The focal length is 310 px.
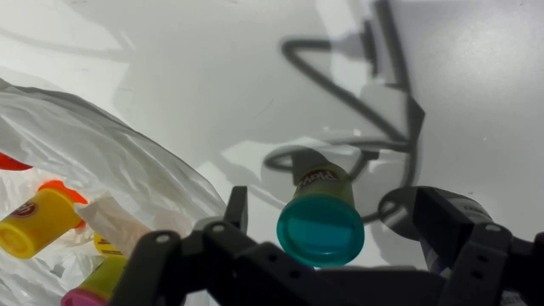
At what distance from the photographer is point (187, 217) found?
0.24 m

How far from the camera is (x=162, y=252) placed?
100 millimetres

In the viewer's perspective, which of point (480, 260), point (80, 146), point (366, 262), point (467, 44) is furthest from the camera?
point (366, 262)

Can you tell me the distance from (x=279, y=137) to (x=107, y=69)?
0.13 metres

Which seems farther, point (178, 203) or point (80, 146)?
point (178, 203)

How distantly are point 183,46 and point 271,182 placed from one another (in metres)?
0.11

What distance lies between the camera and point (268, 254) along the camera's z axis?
0.09 m

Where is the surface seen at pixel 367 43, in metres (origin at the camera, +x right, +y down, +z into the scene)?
(0.054, -0.064, 0.178)

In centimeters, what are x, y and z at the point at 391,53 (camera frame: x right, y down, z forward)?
(6.7, -5.8, 17.8)

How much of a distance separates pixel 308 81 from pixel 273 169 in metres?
0.07

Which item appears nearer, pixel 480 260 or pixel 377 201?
pixel 480 260

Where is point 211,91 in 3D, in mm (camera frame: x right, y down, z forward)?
(-43, -44, 214)

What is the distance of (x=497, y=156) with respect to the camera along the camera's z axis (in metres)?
0.19

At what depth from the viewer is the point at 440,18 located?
0.541ft

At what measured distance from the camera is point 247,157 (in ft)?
0.76

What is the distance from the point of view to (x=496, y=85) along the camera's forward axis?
173mm

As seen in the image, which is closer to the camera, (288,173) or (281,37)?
(281,37)

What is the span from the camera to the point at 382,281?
9.0 cm

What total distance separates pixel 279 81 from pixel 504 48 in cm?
12.3

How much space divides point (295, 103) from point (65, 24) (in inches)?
6.62

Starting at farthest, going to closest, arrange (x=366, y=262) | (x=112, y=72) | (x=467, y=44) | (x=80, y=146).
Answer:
(x=366, y=262), (x=112, y=72), (x=80, y=146), (x=467, y=44)

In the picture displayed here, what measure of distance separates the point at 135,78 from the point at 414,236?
9.19 inches

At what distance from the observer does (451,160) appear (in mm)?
199
